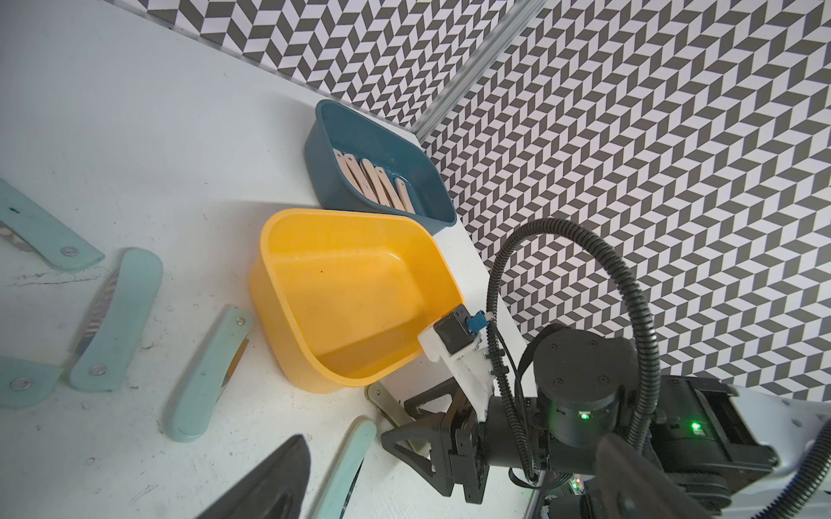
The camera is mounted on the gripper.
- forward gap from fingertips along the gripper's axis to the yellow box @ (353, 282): 10.4 inches
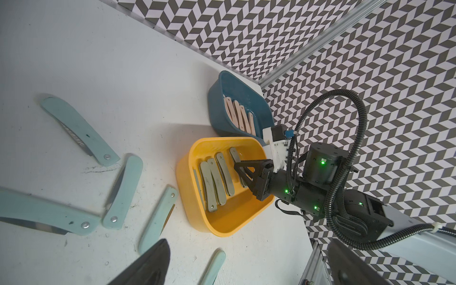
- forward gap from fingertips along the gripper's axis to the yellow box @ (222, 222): 6.7 inches
